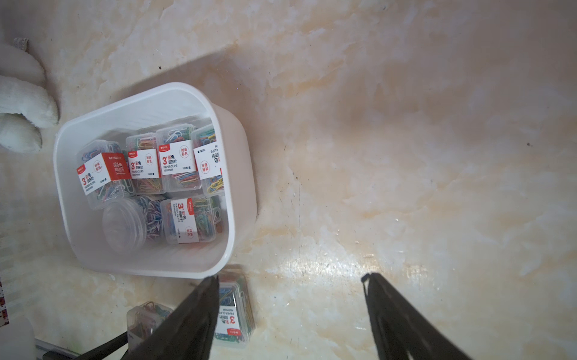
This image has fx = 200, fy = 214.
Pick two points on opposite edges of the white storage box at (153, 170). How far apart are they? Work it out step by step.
Real size ≈ 16.4 cm
Edge pixels: (139, 94), (173, 276)
Size in pixels = √((173 - 139)² + (276 - 94)²) = 185 px
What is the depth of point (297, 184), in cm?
21.7
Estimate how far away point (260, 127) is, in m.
0.225
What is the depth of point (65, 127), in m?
0.233
